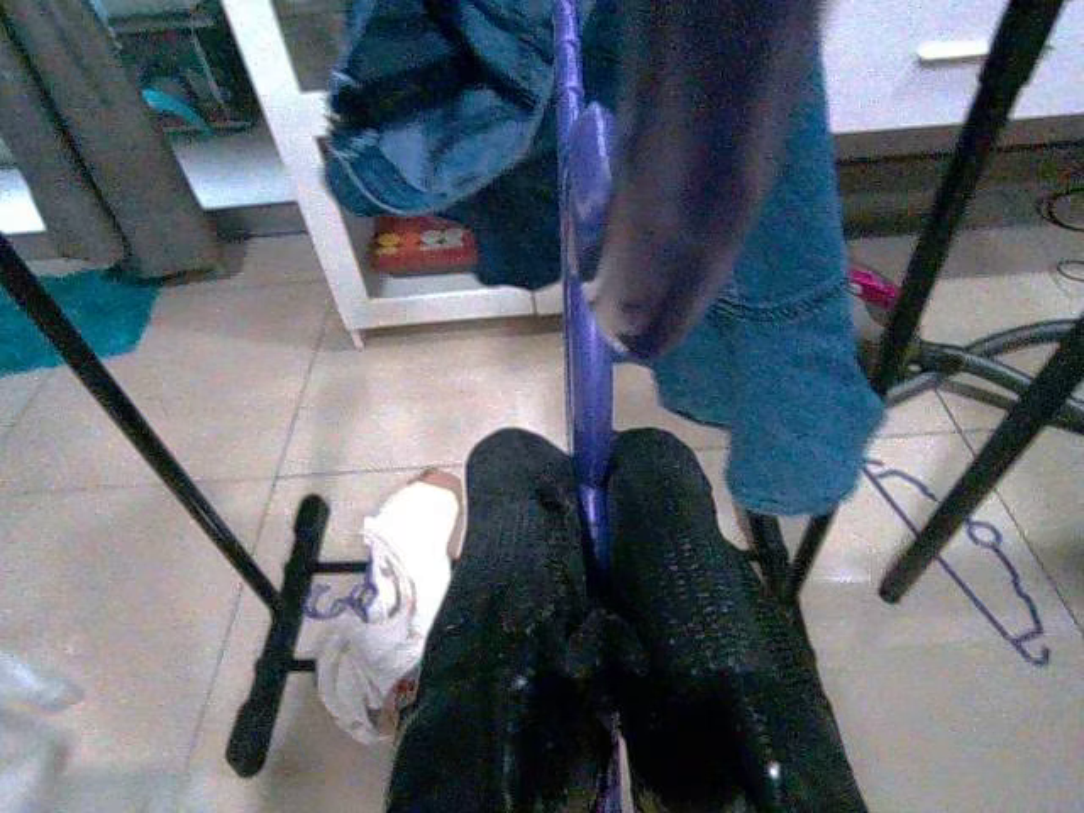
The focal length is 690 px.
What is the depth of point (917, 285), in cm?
54.0
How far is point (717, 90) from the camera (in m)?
0.059
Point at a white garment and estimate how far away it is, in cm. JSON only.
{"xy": [370, 651], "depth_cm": 80.9}
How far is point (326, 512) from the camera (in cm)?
100.6
